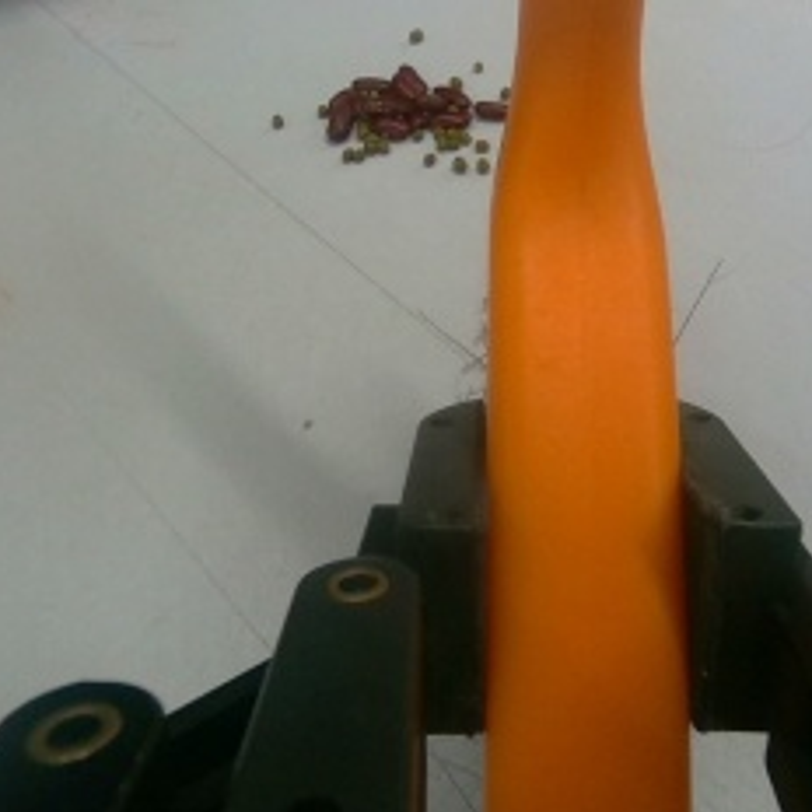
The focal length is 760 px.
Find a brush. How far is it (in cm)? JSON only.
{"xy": [579, 351], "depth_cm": 8.9}
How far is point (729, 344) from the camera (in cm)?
23.2
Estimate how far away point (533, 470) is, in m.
0.09
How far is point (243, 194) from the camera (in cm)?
26.3
